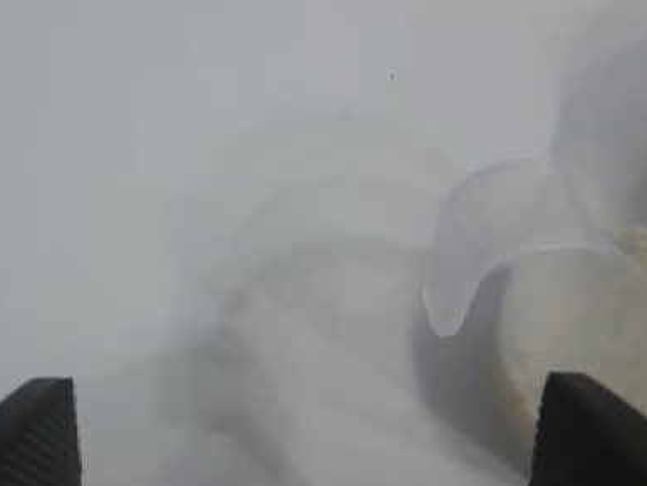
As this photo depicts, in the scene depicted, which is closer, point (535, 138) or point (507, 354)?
point (507, 354)

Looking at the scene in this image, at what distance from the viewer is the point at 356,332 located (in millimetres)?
219

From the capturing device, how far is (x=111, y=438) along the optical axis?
199mm

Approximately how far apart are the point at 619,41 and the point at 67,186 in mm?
192

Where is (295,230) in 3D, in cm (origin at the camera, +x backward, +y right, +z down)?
(-23.8, -0.7, -0.3)

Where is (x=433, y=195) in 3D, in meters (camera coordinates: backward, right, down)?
(-0.250, 0.032, -0.014)

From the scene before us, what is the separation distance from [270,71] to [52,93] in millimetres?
68

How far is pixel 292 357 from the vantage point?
214 mm

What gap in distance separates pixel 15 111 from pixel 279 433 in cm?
13.1

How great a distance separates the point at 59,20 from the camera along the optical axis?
0.944ft

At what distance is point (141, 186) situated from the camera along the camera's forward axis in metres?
0.245

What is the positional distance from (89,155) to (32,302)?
52 millimetres

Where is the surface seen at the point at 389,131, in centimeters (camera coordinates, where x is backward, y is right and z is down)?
(-26.4, 2.1, -3.4)

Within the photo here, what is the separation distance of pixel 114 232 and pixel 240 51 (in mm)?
83

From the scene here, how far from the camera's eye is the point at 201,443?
20.0cm

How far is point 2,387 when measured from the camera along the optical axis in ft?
0.674

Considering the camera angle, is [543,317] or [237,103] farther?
[237,103]

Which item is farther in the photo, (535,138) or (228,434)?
(535,138)

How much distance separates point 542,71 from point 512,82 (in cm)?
1.3

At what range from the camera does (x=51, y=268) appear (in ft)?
0.742

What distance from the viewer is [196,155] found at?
0.253 metres
